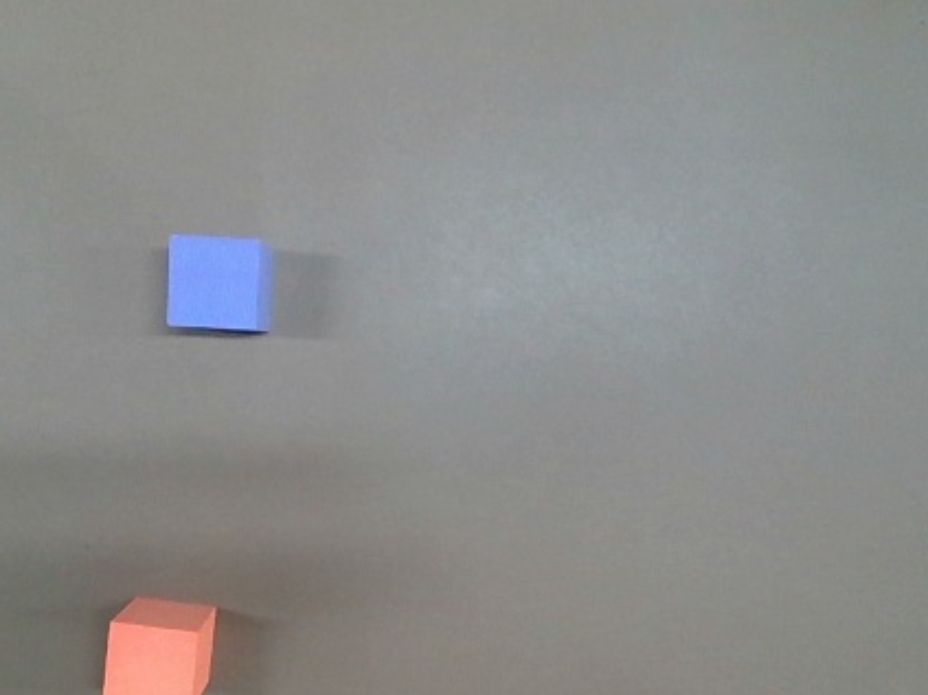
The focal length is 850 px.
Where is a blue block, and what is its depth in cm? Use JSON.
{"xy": [218, 275], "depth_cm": 55.2}
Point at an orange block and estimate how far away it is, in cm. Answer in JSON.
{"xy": [161, 639], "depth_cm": 58.1}
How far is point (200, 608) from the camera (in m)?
0.630
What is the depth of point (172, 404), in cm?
62.3
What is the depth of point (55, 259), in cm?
61.3
